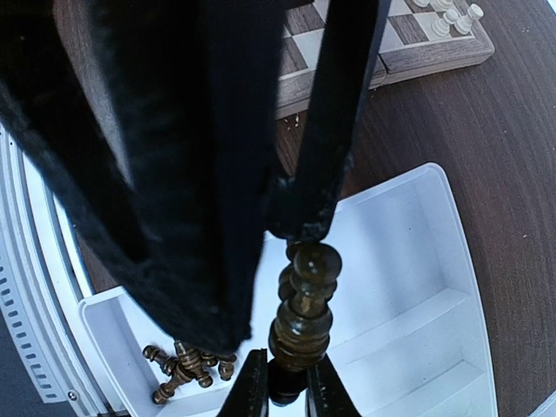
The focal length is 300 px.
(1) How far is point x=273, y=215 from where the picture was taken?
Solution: Maybe 70 mm.
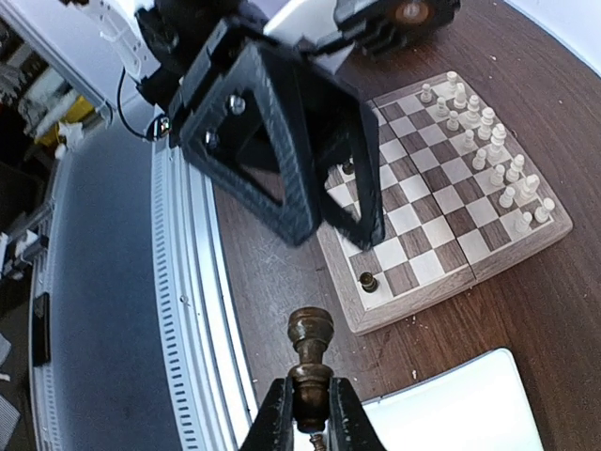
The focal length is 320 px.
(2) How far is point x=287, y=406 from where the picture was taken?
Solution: Maybe 77 mm.
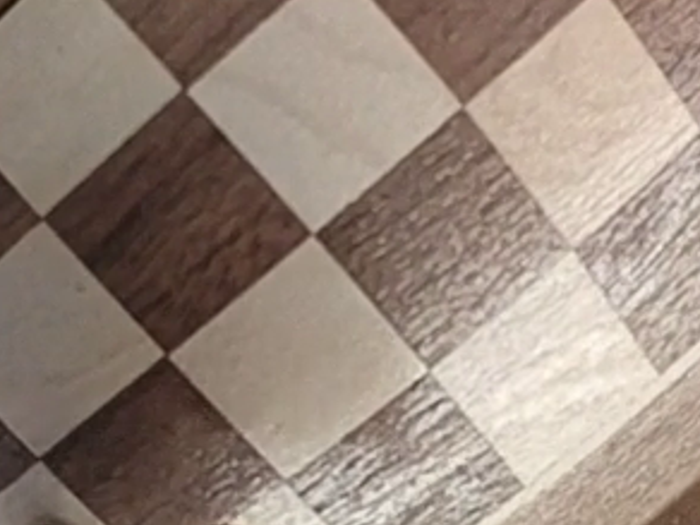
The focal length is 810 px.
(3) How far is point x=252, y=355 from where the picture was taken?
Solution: Maybe 129 mm.
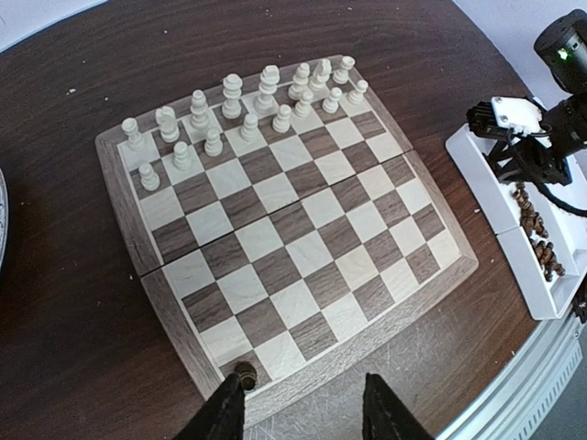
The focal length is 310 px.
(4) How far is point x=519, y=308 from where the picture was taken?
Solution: Maybe 316 mm.
